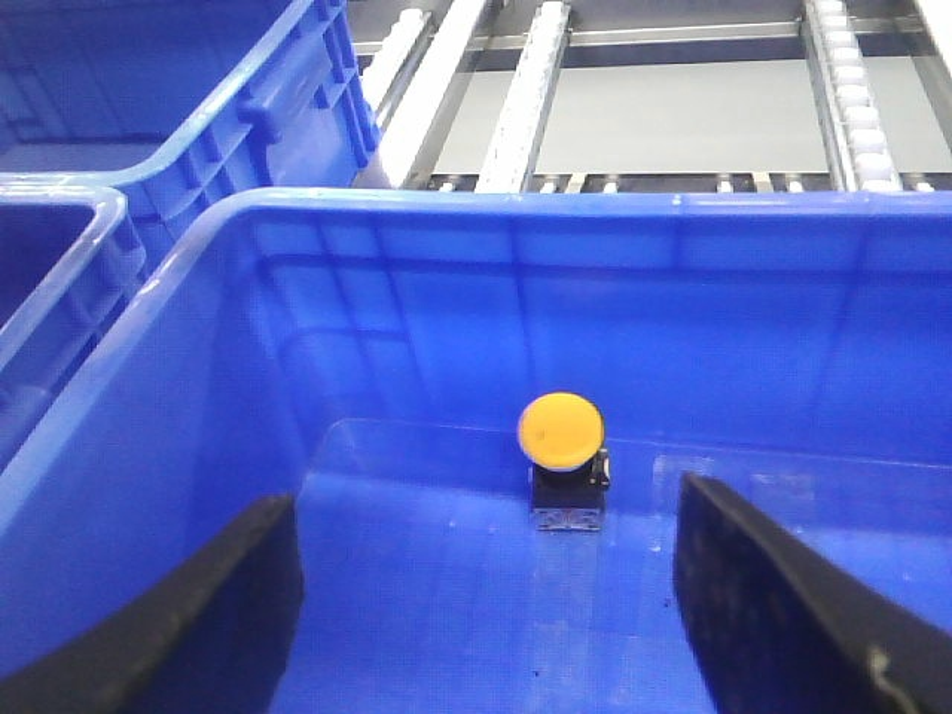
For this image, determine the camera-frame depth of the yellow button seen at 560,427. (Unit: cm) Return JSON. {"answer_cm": 32.8}
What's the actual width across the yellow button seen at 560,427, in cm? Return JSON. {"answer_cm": 3.8}
